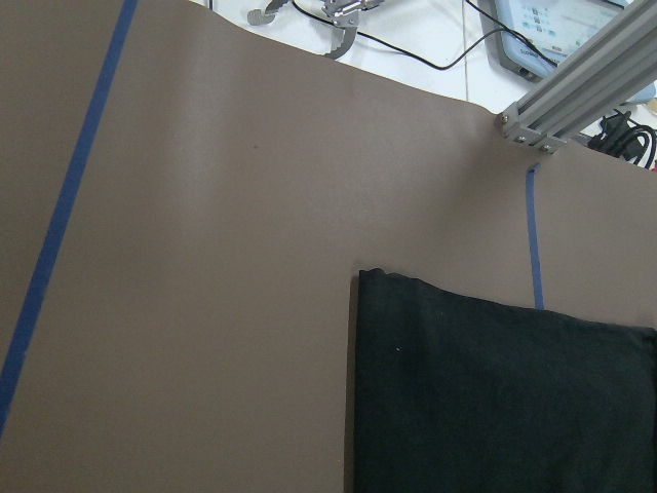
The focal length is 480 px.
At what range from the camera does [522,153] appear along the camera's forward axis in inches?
19.57

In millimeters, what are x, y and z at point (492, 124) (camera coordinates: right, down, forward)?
(169, -129, 495)

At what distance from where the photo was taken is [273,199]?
1.247 feet

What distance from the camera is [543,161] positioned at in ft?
1.66

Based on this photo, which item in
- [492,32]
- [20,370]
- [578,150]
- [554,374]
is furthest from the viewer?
[492,32]

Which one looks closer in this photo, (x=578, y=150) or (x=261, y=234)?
(x=261, y=234)

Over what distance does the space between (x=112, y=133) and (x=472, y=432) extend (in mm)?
352

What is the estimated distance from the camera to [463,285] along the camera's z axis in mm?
418

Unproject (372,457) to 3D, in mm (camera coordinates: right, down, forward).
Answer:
(30, 145, 332)

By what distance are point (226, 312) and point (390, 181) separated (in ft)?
0.62

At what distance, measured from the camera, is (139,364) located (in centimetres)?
30.6

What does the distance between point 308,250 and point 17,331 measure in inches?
7.86

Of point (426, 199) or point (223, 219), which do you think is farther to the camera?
point (426, 199)

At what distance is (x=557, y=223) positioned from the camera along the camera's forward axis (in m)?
0.48

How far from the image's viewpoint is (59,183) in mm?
326

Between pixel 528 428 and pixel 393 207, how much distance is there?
0.695 feet

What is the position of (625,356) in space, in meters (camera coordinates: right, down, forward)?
(0.280, 0.102, 0.449)

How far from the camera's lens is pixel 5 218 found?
0.31 meters

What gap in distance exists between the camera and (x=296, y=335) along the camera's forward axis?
0.35 m

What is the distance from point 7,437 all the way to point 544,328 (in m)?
0.41

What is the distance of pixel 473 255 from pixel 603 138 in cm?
37.9

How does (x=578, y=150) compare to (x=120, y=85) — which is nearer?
(x=120, y=85)

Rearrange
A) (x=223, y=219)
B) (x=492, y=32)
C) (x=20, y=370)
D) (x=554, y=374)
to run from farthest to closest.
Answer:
(x=492, y=32), (x=554, y=374), (x=223, y=219), (x=20, y=370)
